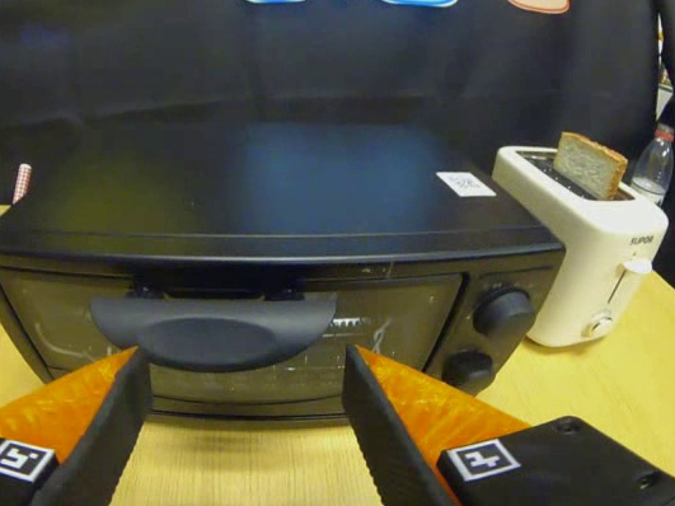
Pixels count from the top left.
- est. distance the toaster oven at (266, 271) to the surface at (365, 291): 41 mm
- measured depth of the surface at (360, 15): 545 mm
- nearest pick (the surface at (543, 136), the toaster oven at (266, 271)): The toaster oven at (266, 271)
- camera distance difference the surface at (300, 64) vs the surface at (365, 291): 409 mm
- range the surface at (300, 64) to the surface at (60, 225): 539 mm
